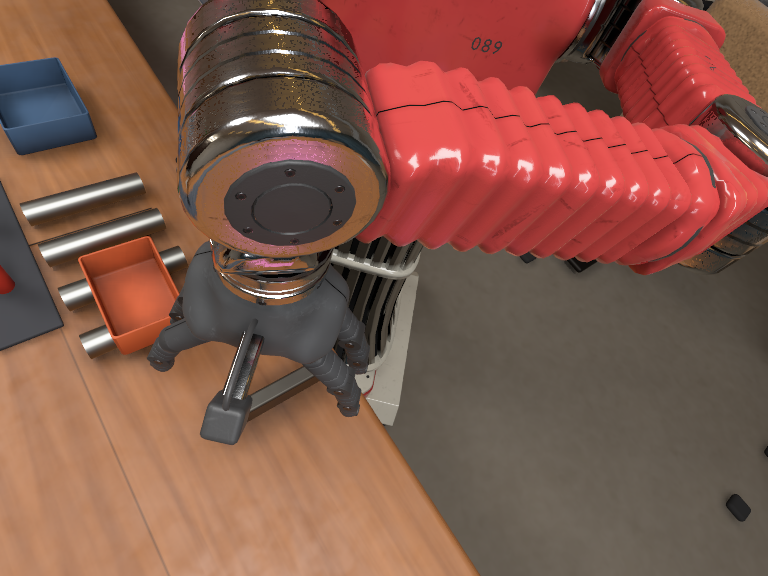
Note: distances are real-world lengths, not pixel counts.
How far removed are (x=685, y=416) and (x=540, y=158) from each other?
1939mm

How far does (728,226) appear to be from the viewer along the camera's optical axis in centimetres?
26.7

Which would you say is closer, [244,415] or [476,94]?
[476,94]

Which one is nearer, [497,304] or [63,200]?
[63,200]

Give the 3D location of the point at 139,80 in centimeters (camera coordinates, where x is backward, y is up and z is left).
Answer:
(-89.3, 40.2, 47.4)

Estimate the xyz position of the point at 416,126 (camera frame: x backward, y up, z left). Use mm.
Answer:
(-168, 59, -12)

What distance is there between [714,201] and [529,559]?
1397 mm

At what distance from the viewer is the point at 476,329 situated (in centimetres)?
168.5

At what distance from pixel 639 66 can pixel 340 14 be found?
1.144ft

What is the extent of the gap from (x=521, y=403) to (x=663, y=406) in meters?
0.588

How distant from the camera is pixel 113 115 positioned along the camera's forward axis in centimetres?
83.4

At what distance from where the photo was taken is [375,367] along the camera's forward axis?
4.057 ft

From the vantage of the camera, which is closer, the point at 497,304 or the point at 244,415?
the point at 244,415

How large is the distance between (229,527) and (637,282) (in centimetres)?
197.1

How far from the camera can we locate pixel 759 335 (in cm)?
203.1

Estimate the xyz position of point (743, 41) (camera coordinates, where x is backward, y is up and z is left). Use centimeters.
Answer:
(-138.3, 74.1, -108.0)

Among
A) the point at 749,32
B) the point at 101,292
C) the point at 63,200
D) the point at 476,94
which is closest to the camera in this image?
the point at 476,94

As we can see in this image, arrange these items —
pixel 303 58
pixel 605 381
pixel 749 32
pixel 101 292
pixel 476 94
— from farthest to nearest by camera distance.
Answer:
pixel 605 381
pixel 749 32
pixel 101 292
pixel 476 94
pixel 303 58

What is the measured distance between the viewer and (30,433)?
56.0 cm

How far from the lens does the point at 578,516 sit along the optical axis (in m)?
1.429

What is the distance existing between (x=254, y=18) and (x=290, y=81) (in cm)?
3.2

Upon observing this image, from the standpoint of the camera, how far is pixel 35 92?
81.4 cm

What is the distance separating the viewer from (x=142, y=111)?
856mm
